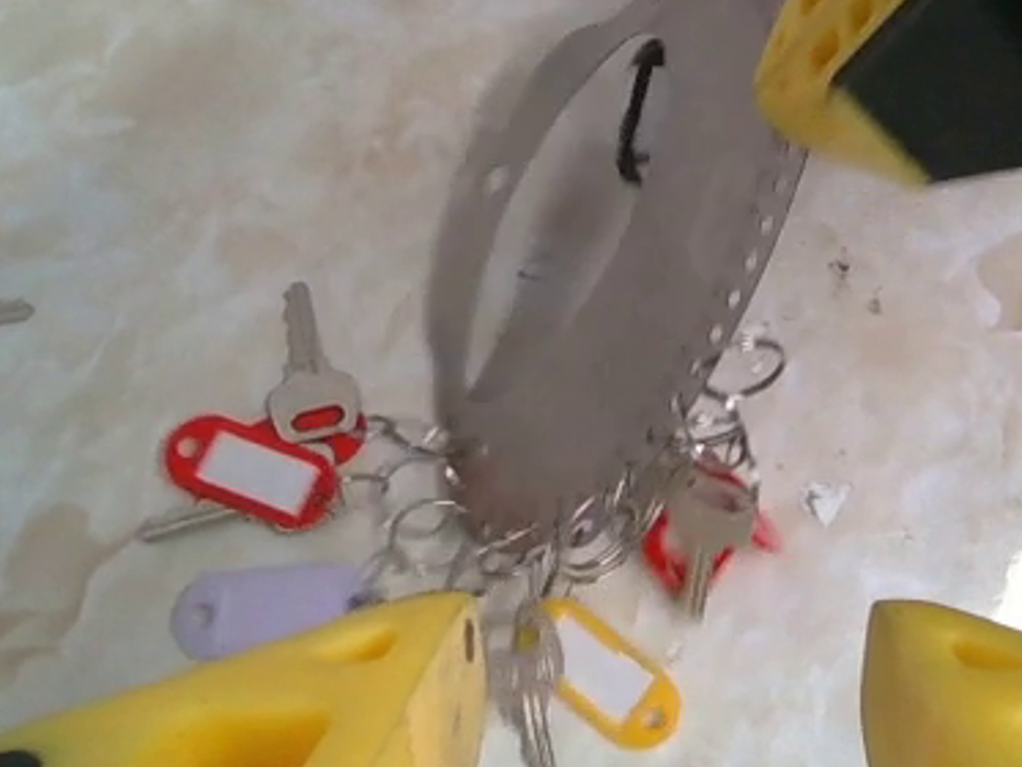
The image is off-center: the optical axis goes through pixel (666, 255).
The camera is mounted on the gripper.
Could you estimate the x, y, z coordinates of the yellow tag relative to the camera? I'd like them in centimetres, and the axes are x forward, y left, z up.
(29.1, 1.4, -11.6)
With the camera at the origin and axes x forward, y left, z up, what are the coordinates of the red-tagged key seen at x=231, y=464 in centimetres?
(30.3, 12.3, -5.9)
